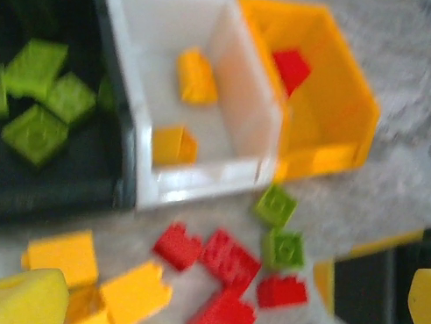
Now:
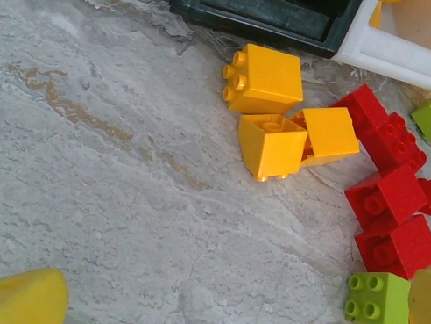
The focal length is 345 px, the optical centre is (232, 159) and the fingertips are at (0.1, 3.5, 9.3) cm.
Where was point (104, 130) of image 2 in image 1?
out of view
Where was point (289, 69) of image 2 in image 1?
[78, 253]
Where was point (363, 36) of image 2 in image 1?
[155, 183]
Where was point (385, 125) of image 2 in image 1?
[208, 249]
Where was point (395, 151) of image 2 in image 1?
[223, 271]
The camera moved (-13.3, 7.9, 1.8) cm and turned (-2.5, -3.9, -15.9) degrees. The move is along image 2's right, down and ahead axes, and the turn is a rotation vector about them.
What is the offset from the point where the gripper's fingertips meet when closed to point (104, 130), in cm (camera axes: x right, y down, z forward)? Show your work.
Same point in image 1: out of view, so can't triangulate
Depth by eye ~ 18.9 cm
Right of the camera = (x - centre x) * depth / focal length = (104 - 232) * 18.9 / 345 = -7.0 cm
Down from the camera = (y - centre y) * depth / focal length = (130 - 159) * 18.9 / 345 = -1.6 cm
Offset = (right, down, depth) - fingertips = (-7.0, -1.6, 18.9) - (0.1, 3.5, 9.3) = (-7.1, -5.1, 9.6) cm
Between the fingers? no
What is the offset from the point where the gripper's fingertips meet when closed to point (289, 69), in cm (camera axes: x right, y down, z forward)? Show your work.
Same point in image 1: (78, 253)
Lens distortion: small
With the camera's turn undone = (78, 253) rotated by (2.5, 3.9, 15.9) degrees = (89, 194)
Disparity in x = 89 - 289 = -200 px
Pixels from centre = 89 - 232 = -143 px
Depth = (focal length * move right - pixels from centre * move ahead) / disparity = (345 * (-13.3) - (-143) * 1.8) / (-200) = (-4588.5 - (-257.4)) / (-200) = -4331.1 / (-200) = 21.7 cm
Right of the camera = (x - centre x) * depth / focal length = (289 - 232) * 21.7 / 345 = 3.6 cm
Down from the camera = (y - centre y) * depth / focal length = (69 - 159) * 21.7 / 345 = -5.7 cm
Offset = (right, down, depth) - fingertips = (3.6, -5.7, 21.7) - (0.1, 3.5, 9.3) = (3.5, -9.2, 12.4) cm
Between the fingers? no
